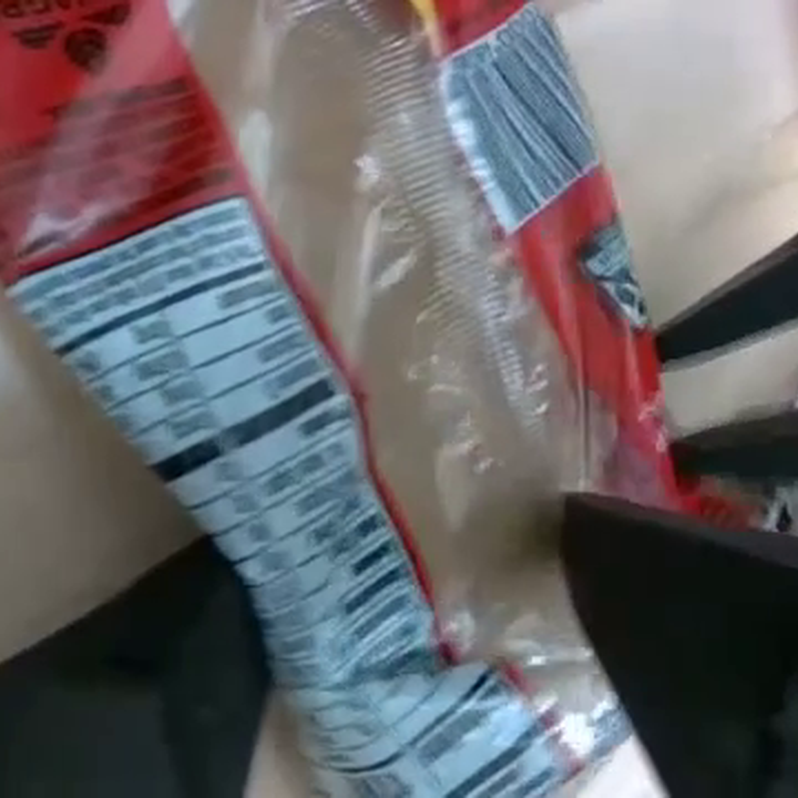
How far do you have to raise or lower the gripper, in its own frame, to point straight at the popcorn bag at [300, 444]? Roughly is fine.
Answer: Up: 2 centimetres.
Operator question: is the popcorn bag at [300, 444] on the right of the gripper? Write 1 for yes and 0 for no.
Answer: 0
